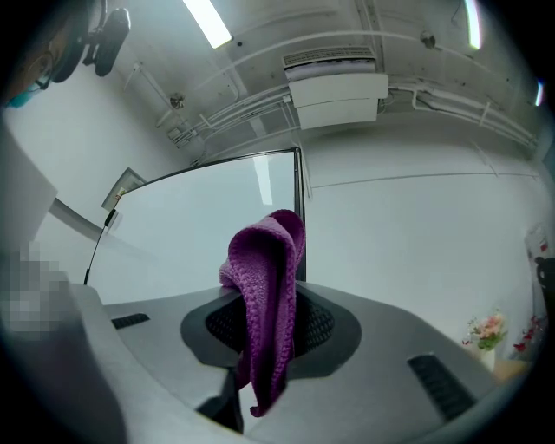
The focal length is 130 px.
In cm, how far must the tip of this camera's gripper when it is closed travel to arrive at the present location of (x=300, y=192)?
20.8

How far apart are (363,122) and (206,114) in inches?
82.19

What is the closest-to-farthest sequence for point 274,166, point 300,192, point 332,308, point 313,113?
1. point 332,308
2. point 300,192
3. point 274,166
4. point 313,113

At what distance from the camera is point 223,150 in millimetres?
1884

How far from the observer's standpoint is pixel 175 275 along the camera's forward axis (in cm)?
24.5

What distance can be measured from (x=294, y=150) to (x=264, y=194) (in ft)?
0.577

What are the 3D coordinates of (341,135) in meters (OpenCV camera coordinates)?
(0.799, -0.984, 1.328)

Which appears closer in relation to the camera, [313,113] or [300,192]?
[300,192]

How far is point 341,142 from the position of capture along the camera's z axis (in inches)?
49.98

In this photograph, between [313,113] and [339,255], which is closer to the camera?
[339,255]

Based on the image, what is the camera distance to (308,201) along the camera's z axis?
42.03 inches

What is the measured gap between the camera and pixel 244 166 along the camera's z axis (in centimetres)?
37.2

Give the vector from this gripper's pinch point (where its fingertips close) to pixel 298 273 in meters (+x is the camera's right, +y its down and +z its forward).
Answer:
(0.044, 0.034, 0.085)

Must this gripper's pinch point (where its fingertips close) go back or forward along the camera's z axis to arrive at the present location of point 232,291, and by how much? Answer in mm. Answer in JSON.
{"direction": "back", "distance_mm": 29}

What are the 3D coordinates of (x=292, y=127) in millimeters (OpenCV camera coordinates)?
(227, -1133, 1462)

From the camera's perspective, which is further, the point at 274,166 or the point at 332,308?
the point at 274,166

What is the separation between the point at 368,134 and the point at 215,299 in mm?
1878

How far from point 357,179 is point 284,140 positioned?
105.2 cm

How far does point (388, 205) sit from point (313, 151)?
0.958 metres

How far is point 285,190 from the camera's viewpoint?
290mm

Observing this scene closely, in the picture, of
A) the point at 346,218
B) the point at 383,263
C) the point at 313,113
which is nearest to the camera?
the point at 383,263

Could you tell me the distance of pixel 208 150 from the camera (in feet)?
6.052

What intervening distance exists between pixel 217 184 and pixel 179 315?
0.365m

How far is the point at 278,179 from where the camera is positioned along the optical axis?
0.314m

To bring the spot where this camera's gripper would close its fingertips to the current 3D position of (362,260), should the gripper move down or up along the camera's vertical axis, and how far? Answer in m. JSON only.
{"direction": "down", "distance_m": 0.223}

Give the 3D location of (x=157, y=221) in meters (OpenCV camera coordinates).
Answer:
(-0.384, 0.013, 0.345)

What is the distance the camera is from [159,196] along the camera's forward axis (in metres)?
0.416
